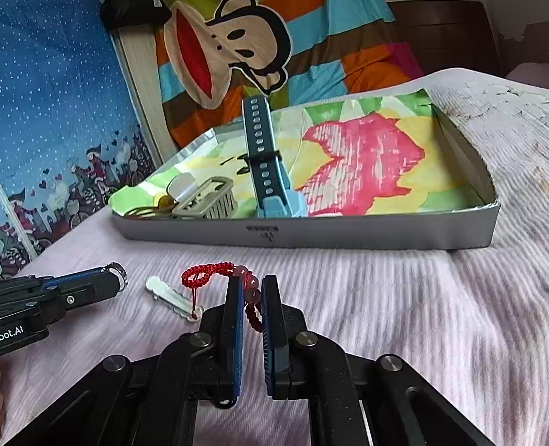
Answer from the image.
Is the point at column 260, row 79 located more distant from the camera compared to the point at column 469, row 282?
Yes
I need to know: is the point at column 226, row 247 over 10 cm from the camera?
Yes
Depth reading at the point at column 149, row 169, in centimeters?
Roughly 120.9 cm
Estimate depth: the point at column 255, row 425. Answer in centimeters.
Roughly 10.7 cm
